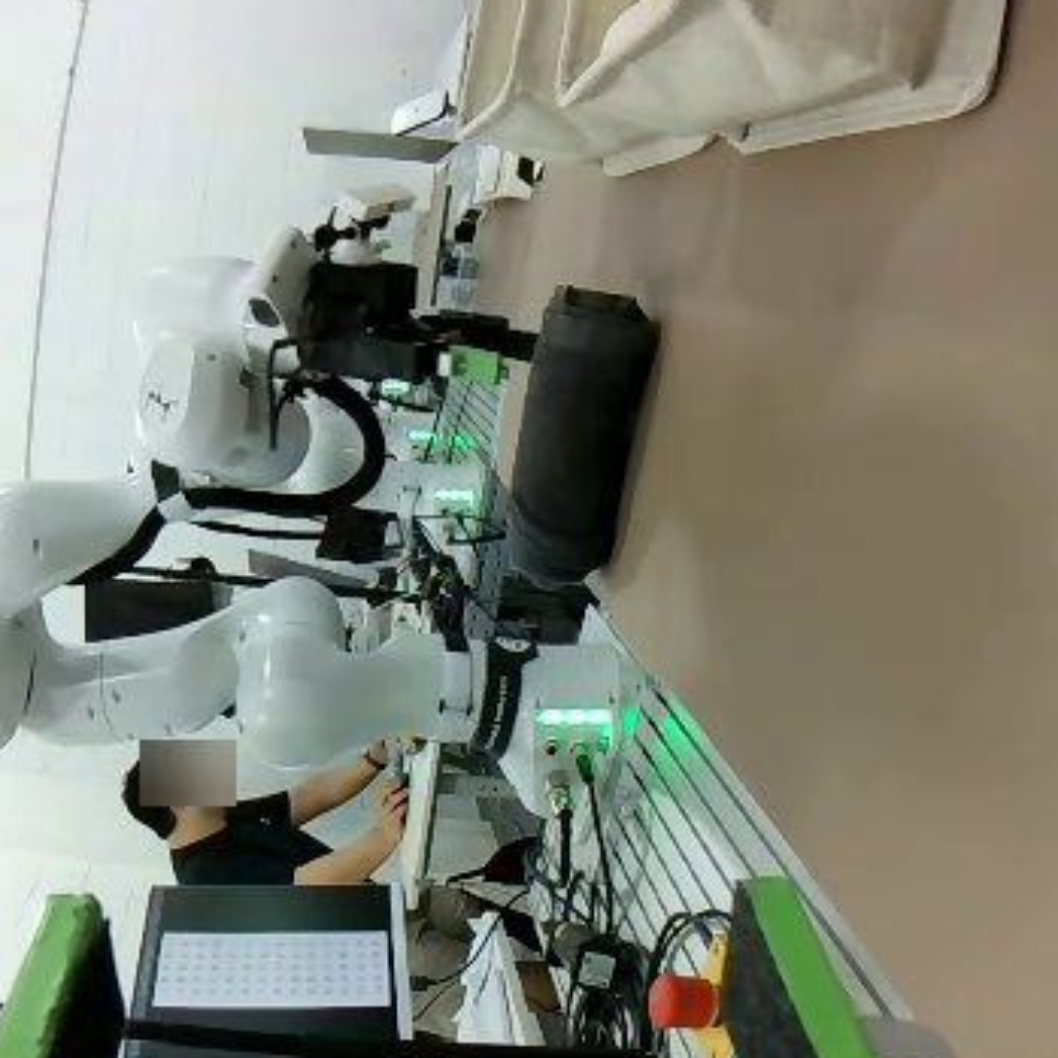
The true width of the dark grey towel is 8 cm.
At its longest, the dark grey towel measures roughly 22 cm.
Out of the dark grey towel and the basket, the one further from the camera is the dark grey towel.
